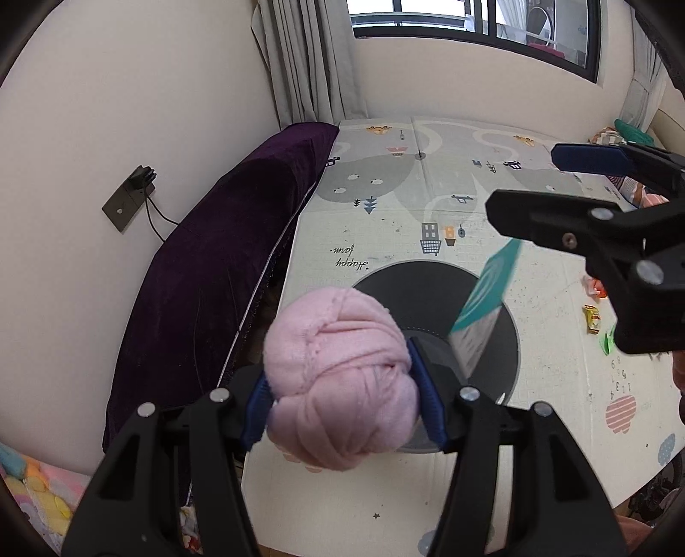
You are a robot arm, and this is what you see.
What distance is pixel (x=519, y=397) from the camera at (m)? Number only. 0.423
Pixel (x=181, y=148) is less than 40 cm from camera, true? no
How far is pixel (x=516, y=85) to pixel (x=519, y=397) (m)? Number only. 1.482
